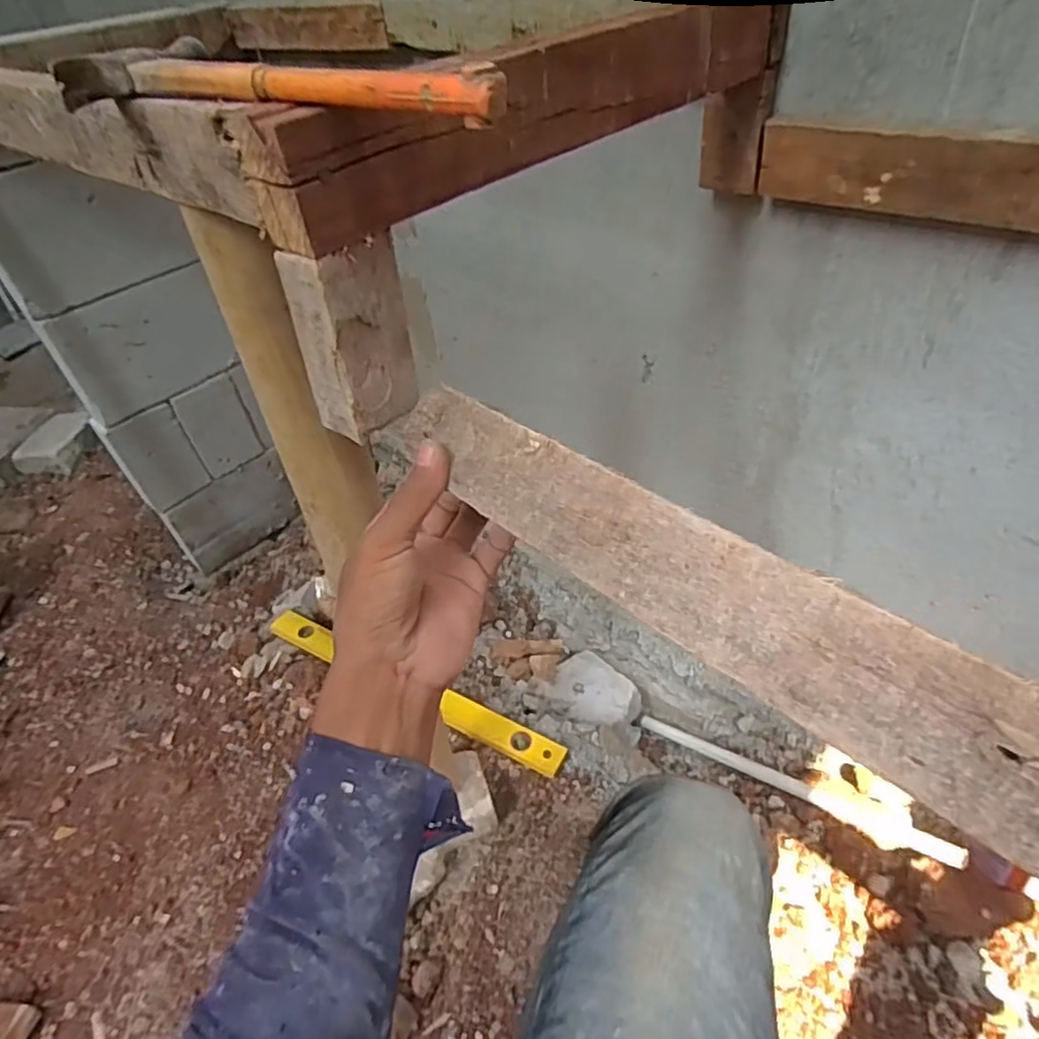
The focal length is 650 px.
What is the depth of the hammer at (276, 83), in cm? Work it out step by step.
Edge pixels: (49, 69), (506, 89)
True span parallel to the image plane: about 20.6 cm
Span in the image = sqrt((506 - 49)^2 + (89 - 69)^2) = 457 px
Depth = focal length * true span / span in the image = 650 * 20.6 / 457 = 29.3 cm
